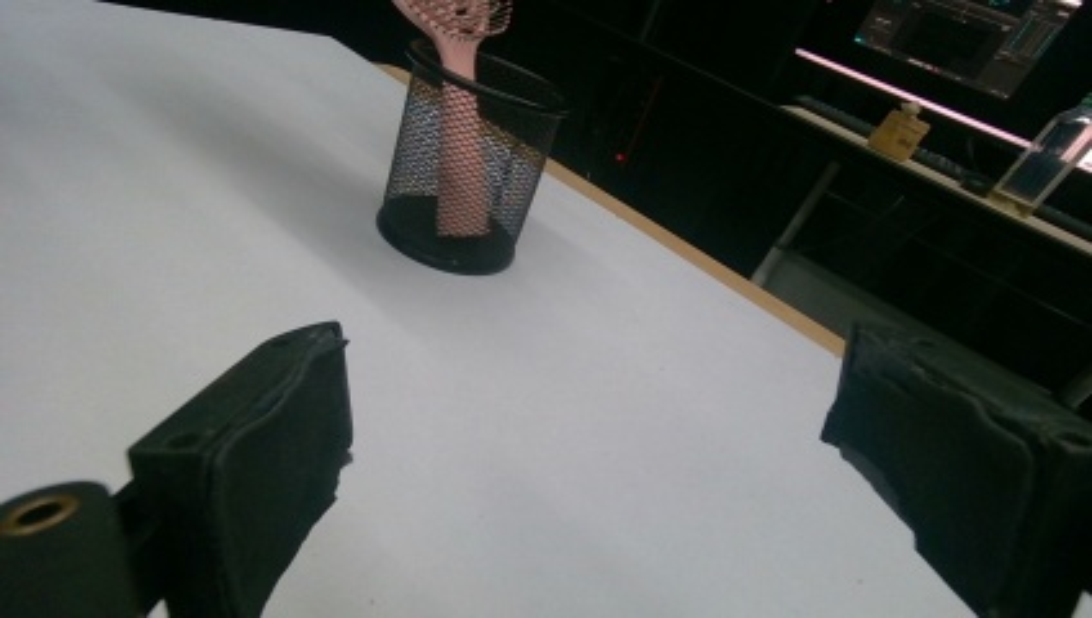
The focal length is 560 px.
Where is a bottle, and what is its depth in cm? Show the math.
Location: (1057, 150)
Endpoints: (1034, 139), (1069, 169)
Size in pixels = √((1069 − 1034)² + (169 − 139)²) = 46 px
True size ≈ 8.0 cm
Distance = focal length × true size ÷ size in pixels = 560 × 8.0 ÷ 46 = 97.4 cm
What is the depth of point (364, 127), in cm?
43.6
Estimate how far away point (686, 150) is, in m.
1.737
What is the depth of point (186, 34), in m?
0.459
